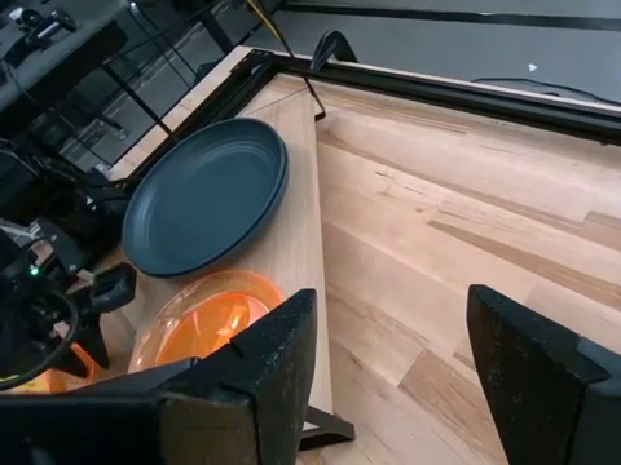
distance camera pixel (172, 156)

49.4 cm.

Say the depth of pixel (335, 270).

41.0 cm.

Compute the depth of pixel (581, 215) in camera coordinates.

32.3 cm.

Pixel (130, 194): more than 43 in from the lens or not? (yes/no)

No.

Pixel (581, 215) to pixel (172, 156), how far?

41.9 cm.

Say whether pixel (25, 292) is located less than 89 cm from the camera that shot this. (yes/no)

Yes.

